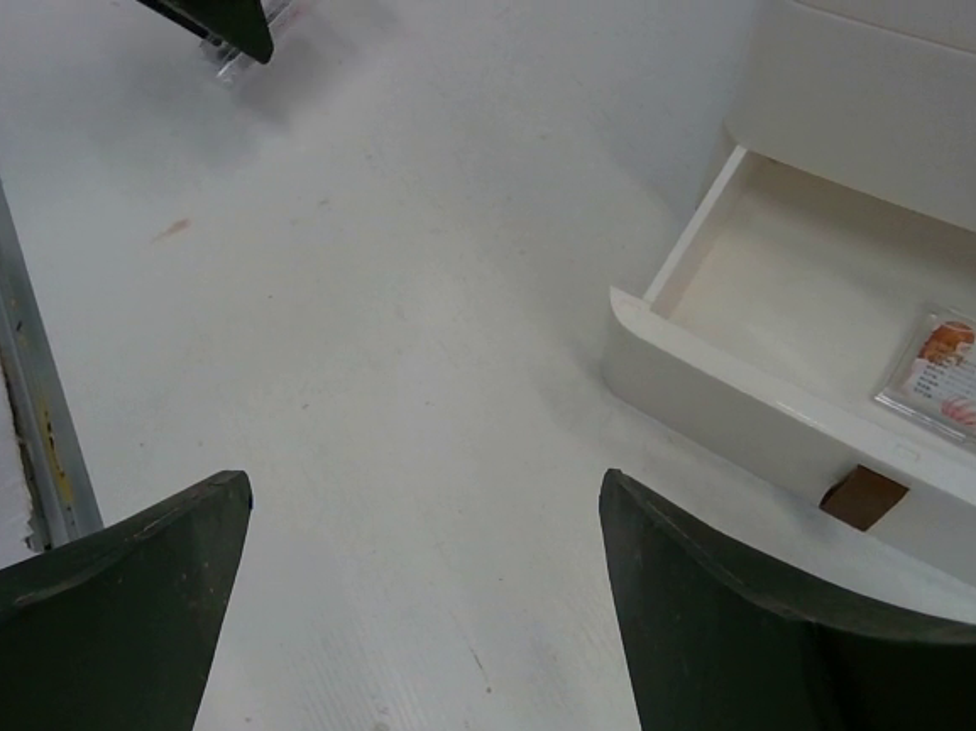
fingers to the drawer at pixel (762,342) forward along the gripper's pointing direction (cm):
17.6
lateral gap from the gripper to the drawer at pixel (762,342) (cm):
right 17.3
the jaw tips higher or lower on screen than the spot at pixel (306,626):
higher
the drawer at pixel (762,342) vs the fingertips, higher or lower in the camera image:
higher
